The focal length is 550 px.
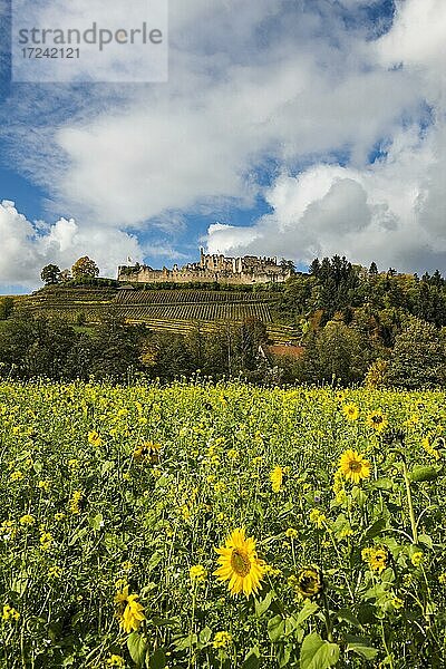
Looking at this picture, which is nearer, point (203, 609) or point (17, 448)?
point (203, 609)

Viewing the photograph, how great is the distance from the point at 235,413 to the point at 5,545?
541cm

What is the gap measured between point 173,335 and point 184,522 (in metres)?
40.2

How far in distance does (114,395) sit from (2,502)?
5726 mm

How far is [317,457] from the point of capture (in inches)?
205

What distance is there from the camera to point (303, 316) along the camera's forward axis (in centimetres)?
7200

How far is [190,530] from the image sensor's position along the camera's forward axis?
3146 millimetres

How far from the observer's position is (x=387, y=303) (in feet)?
237

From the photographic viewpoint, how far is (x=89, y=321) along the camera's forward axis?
180 feet

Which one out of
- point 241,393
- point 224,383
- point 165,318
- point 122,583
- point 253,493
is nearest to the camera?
point 122,583

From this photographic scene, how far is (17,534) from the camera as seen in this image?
3.09 metres

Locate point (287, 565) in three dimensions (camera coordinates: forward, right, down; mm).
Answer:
(2920, 342, 1233)

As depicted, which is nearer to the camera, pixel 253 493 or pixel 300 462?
pixel 253 493

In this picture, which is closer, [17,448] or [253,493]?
[253,493]

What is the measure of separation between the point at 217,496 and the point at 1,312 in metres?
46.7

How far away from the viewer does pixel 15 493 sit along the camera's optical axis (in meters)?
3.92

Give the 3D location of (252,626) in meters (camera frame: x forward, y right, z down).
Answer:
(2.43, 0.13, 1.29)

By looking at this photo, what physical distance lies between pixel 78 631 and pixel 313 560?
125 centimetres

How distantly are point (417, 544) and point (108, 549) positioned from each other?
166 centimetres

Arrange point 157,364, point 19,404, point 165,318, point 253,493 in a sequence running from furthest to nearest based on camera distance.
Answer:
point 165,318 > point 157,364 > point 19,404 > point 253,493

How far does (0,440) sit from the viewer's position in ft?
17.5

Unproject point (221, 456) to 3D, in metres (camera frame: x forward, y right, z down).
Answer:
(4.48, -0.01, 1.00)

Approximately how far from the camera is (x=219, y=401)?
8.80 metres
